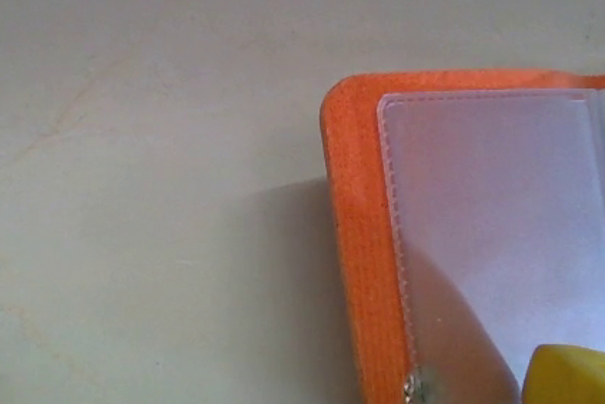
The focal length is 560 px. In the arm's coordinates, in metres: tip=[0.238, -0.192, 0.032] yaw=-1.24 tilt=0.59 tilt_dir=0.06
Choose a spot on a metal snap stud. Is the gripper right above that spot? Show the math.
Metal snap stud: at (421, 394)
Going straight down, the gripper lands at: (226, 354)
Error right in the image ≈ 0.028 m
Error up in the image ≈ -0.002 m
Image right, in the arm's axes = (cos(yaw), sin(yaw)) = (cos(-1.24), sin(-1.24)) = (0.325, -0.946)
Image up, in the arm's axes = (-sin(yaw), cos(yaw)) = (0.946, 0.325)
Move = error right × image right + error up × image up = 0.028 × (0.325, -0.946) + (-0.002) × (0.946, 0.325) = (0.007, -0.027) m
New position = tip + move = (0.238, -0.192) + (0.007, -0.027) = (0.245, -0.219) m
Length of the move = √(0.007² + (-0.027)²) = 0.028 m
Lined up (within 0.02 m)? 0.028 ≥ 0.02, so no
